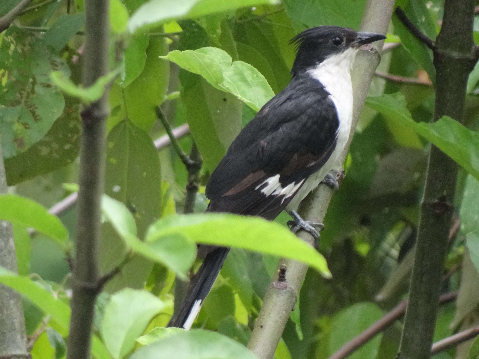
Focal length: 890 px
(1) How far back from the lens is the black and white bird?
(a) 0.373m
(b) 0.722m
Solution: (b)
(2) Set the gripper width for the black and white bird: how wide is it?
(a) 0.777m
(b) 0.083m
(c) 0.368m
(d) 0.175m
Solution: (b)
